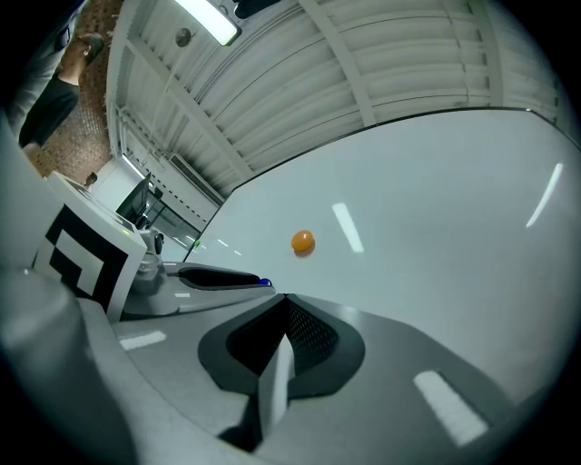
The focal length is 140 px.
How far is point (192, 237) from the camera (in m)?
4.080
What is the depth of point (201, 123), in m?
1.282
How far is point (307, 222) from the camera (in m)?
0.193
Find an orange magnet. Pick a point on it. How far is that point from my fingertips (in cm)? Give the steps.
Where the fingertips would meet: pixel (279, 293), depth ≈ 10.7 cm
Orange magnet: pixel (301, 242), depth ≈ 16.2 cm
Ahead = object depth − fingertip depth = 16.2 − 10.7 = 5.5 cm
Right of the fingertips ≈ 2.3 cm
Down from the fingertips ≈ -3.7 cm
Total distance = √(ahead² + right² + down²) = √(5.5² + 2.3² + (-3.7)²) = 7.0 cm
